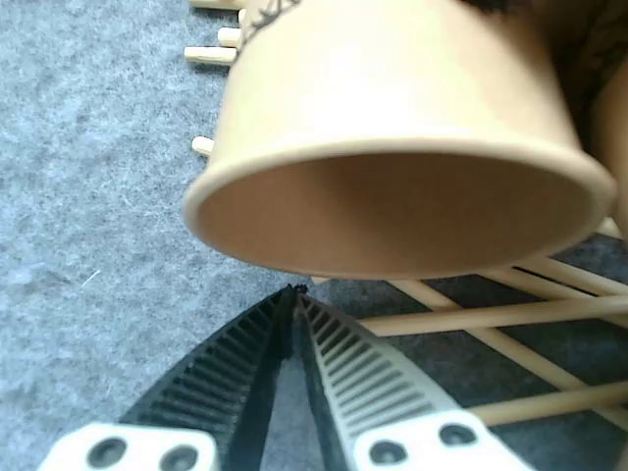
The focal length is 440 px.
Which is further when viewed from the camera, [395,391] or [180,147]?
[180,147]

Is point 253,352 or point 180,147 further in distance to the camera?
point 180,147

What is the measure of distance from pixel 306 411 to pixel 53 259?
3.56 inches

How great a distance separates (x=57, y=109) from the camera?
143 mm

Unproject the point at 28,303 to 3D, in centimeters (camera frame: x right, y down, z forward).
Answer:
(-8.8, 2.1, 13.7)

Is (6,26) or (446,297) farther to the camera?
(6,26)

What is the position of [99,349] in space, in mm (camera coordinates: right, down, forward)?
(-65, 35, 134)

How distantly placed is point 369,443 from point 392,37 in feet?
0.201

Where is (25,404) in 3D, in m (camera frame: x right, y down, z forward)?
(-0.088, 0.052, 0.134)

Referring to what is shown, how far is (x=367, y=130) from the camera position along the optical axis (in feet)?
0.184

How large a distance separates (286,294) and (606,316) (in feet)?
0.290

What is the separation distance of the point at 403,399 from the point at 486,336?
5.1 centimetres

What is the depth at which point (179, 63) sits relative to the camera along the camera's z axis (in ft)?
0.464

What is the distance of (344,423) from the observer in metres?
0.079

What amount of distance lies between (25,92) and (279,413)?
13.0 centimetres

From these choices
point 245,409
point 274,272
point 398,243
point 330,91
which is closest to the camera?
point 330,91

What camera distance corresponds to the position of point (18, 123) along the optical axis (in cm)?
14.4

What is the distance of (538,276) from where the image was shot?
125 millimetres

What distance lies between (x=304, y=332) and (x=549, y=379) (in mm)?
69

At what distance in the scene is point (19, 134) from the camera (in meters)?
0.143

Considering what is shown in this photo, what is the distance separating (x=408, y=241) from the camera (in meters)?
0.109

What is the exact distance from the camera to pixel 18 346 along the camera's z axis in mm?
136

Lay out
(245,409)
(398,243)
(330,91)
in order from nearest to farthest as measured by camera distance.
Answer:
(330,91) < (245,409) < (398,243)
